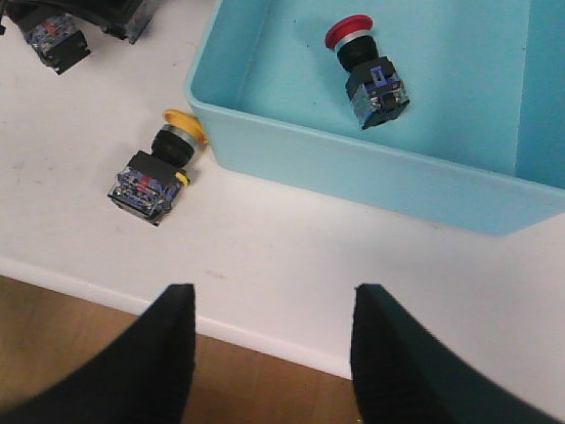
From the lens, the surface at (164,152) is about three hundred fifty-six millimetres away.
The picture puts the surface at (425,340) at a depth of ninety millimetres.
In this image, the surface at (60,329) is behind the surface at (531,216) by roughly seven hundred seventy-six millimetres.
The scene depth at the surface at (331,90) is four hundred four millimetres.
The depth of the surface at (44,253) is three hundred fifty-seven millimetres.
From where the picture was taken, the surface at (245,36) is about three hundred seventy-five millimetres away.
